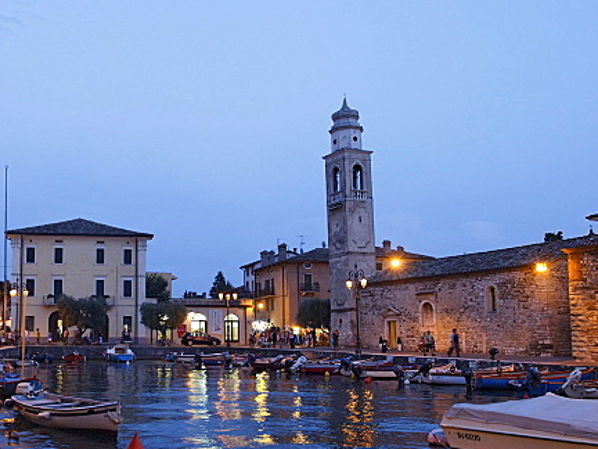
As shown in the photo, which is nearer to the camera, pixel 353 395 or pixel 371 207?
pixel 353 395

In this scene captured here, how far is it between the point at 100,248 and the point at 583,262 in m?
42.9

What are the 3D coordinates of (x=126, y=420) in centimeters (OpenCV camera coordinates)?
(-490, 560, 1999)

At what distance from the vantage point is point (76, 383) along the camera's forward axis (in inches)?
1326

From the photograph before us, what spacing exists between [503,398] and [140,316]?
44.8 m

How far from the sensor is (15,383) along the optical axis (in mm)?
22138

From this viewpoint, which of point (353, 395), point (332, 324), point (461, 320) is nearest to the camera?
point (353, 395)

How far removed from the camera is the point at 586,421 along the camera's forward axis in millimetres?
12631

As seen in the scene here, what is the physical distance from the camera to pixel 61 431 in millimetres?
15907

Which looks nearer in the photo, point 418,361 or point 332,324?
point 418,361

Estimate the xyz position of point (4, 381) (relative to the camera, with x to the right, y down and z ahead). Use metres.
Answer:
(-10.00, 5.36, 23.24)

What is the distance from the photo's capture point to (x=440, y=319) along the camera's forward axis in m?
48.1

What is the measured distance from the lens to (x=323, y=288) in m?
74.1

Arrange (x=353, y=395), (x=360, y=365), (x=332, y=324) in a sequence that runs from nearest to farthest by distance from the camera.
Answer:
(x=353, y=395) < (x=360, y=365) < (x=332, y=324)

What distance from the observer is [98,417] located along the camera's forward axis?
1538cm

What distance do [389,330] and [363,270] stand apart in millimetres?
8686

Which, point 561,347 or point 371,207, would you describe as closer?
point 561,347

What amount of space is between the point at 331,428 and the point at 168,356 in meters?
42.7

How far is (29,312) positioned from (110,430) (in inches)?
2126

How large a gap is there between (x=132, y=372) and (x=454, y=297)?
801 inches

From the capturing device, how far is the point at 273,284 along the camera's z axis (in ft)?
256

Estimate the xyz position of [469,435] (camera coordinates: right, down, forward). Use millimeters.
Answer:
(3058, 3918, 14048)

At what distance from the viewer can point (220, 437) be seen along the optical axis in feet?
56.1
